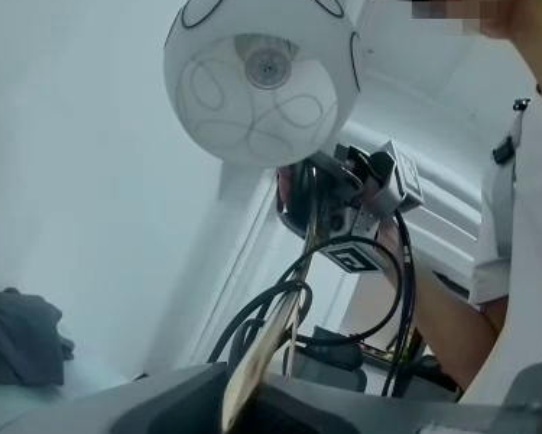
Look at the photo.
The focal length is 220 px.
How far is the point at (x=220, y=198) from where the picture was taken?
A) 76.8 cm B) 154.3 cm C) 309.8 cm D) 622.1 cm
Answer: B)
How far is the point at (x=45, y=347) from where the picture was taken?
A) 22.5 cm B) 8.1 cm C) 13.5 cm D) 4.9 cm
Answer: A)
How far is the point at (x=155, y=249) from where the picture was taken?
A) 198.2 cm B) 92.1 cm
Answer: B)
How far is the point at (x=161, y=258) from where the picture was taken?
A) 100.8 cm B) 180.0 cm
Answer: A)
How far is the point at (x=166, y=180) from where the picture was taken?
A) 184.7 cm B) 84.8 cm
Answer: B)
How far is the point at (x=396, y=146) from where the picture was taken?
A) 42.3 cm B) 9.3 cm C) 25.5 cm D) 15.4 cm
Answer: C)
